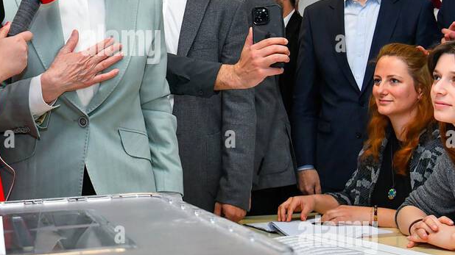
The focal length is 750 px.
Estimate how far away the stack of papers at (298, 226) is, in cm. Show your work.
Opposite edges: (258, 230), (392, 229)
True size ≈ 35.8 cm
Size in pixels = √((392 − 258)² + (230 − 229)²) = 134 px
Depth = focal length × true size / size in pixels = 750 × 35.8 / 134 = 200.4 cm
